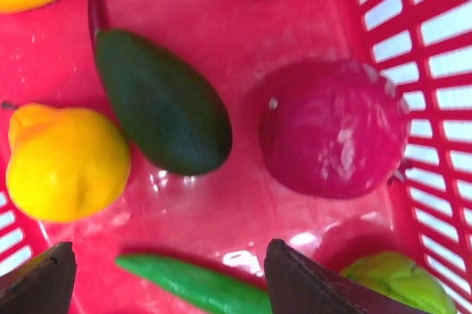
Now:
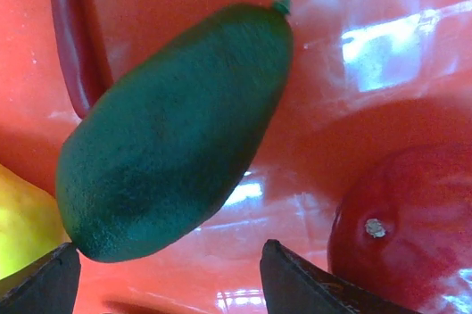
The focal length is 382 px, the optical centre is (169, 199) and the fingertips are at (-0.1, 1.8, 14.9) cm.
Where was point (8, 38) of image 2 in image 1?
[59, 58]
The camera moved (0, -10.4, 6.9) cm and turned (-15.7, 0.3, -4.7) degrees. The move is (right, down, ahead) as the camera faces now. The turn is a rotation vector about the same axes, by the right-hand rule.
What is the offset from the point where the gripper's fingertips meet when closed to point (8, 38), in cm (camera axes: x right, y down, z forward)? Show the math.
Match in image 1: (59, 58)
Lens distortion: small
Corrected for the turn = (59, 58) rotated by (15.7, -0.3, 4.7) degrees = (57, -89)
Disparity in y = -89 - 38 = -127 px
Pixels from centre = -89 - 199 = -288 px
Depth = (focal length * move down - pixels from centre * move ahead) / disparity = (382 * (-10.4) - (-288) * 6.9) / (-127) = (-3972.8 - (-1987.2)) / (-127) = -1985.6 / (-127) = 15.6 cm
Right of the camera = (x - centre x) * depth / focal length = (8 - 169) * 15.6 / 382 = -6.6 cm
Down from the camera = (y - centre y) * depth / focal length = (38 - 199) * 15.6 / 382 = -6.6 cm
Offset = (right, down, depth) - fingertips = (-6.6, -6.6, 15.6) - (-0.1, 1.8, 14.9) = (-6.5, -8.4, 0.7) cm
Is that point where the fingertips would close? no
